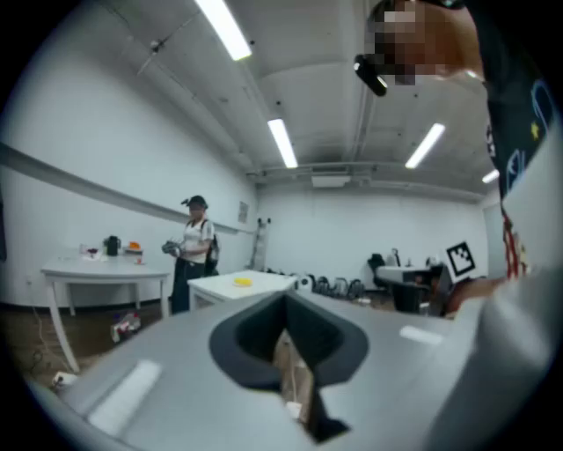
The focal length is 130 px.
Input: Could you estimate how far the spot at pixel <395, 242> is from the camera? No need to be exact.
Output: 2.9 m
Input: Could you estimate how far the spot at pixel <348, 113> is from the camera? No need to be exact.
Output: 1.9 m
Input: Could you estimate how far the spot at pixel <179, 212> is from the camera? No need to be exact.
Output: 1.9 m
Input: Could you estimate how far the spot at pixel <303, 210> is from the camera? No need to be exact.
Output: 3.9 m
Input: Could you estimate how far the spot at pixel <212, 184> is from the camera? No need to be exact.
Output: 2.5 m
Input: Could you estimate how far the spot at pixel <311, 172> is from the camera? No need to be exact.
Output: 3.1 m
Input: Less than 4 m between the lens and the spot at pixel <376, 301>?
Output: Yes
